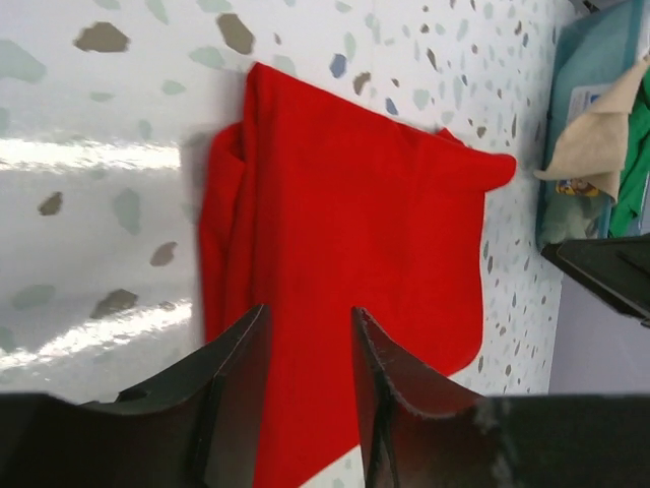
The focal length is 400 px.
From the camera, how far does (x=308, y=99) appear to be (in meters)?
0.20

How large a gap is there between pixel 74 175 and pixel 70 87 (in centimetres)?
3.3

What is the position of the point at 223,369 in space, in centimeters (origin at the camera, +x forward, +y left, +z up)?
(8.6, 2.3, -2.7)

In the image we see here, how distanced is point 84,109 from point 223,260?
86 millimetres

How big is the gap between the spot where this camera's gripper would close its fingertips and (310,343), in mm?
88

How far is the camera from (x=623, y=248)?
276 millimetres

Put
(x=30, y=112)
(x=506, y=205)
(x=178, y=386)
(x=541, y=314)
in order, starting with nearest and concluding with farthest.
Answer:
(x=178, y=386) → (x=30, y=112) → (x=506, y=205) → (x=541, y=314)

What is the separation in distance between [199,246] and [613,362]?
2.389 feet

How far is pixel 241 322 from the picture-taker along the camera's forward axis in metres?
0.12

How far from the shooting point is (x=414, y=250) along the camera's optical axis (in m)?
0.29

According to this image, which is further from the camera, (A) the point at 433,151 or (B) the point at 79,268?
(A) the point at 433,151

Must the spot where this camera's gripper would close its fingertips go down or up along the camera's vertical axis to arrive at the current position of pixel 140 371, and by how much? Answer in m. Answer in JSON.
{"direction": "down", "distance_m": 0.033}

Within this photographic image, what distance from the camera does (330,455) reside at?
24.2cm

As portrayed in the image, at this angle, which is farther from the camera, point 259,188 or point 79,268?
point 259,188

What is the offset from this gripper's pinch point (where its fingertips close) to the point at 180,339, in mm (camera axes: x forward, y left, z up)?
(46, 66, -21)

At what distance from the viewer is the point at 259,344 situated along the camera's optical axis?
0.12 meters

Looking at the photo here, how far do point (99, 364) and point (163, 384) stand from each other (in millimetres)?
116

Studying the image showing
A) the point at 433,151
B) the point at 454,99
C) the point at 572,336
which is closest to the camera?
the point at 433,151

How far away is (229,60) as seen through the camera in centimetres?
19.1

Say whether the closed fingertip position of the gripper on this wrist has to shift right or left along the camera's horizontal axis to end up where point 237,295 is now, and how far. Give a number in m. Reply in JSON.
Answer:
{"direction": "left", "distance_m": 0.039}

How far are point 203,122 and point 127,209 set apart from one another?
0.176ft

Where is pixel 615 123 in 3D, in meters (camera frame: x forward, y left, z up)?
(0.415, -0.302, 0.131)

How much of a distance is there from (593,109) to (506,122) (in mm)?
88

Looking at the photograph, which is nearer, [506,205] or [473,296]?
[473,296]

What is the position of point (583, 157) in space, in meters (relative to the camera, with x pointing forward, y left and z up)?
(0.425, -0.273, 0.098)

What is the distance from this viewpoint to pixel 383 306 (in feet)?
0.91

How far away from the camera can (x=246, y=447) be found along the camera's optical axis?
10.3 centimetres
